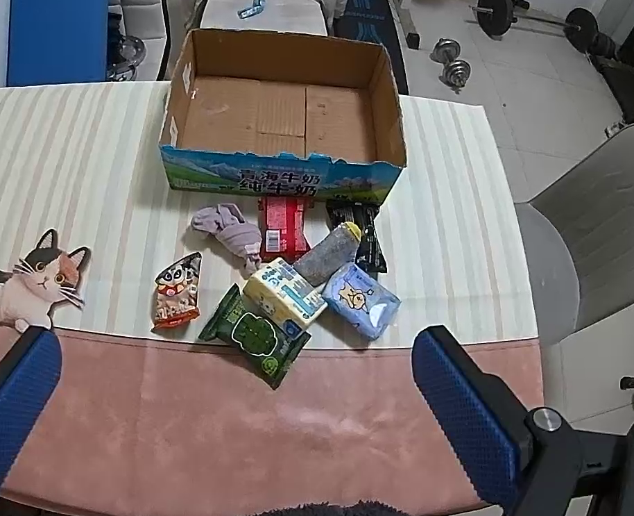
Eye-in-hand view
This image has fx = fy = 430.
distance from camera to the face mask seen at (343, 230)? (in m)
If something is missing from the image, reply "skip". skip
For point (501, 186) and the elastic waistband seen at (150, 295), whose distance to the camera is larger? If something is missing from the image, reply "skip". skip
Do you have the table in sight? Yes
